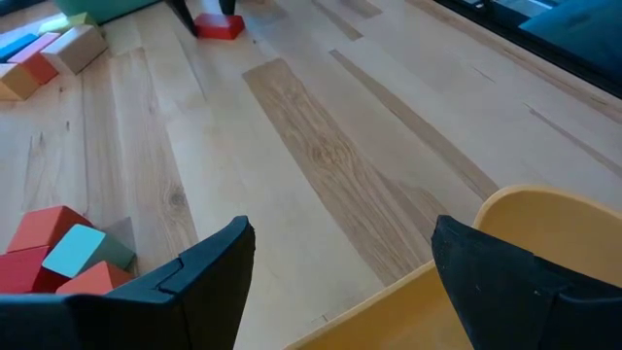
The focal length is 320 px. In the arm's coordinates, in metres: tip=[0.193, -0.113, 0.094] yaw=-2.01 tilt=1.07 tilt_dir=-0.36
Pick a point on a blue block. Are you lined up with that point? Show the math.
Blue block: at (87, 247)
Going straight down, the gripper lands at: (356, 316)
Error right in the picture: about -0.160 m
Error up in the picture: about 0.037 m
Picture right, in the arm's axes = (cos(yaw), sin(yaw)) = (cos(-2.01), sin(-2.01)) = (-0.425, -0.905)
Picture up, in the arm's axes = (-sin(yaw), cos(yaw)) = (0.905, -0.425)
Move = error right * picture right + error up * picture up = -0.160 * (-0.425, -0.905) + 0.037 * (0.905, -0.425) = (0.101, 0.129) m
Goal = tip + move = (0.193, -0.113) + (0.101, 0.129) = (0.294, 0.016) m
Length of the move = sqrt(0.101^2 + 0.129^2) = 0.164 m
Lined up (within 0.02 m)? 0.164 >= 0.02, so no
